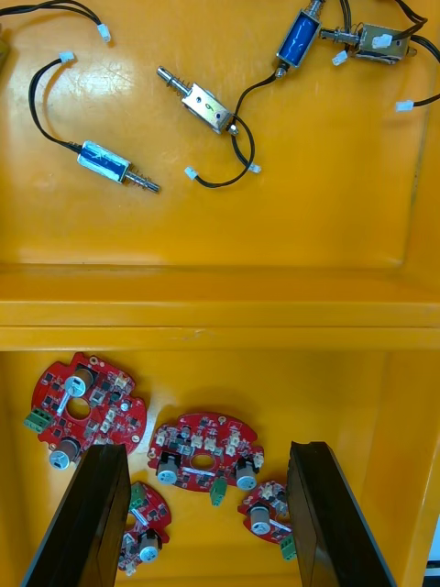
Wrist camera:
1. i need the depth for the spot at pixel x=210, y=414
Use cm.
27.6 cm
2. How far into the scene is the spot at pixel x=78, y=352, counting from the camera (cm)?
26.7 cm
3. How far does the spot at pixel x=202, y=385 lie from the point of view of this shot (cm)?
28.5 cm
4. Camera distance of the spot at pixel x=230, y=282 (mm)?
232 mm
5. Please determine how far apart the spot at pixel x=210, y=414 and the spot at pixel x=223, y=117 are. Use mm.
209 mm
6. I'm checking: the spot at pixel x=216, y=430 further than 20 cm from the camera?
Yes
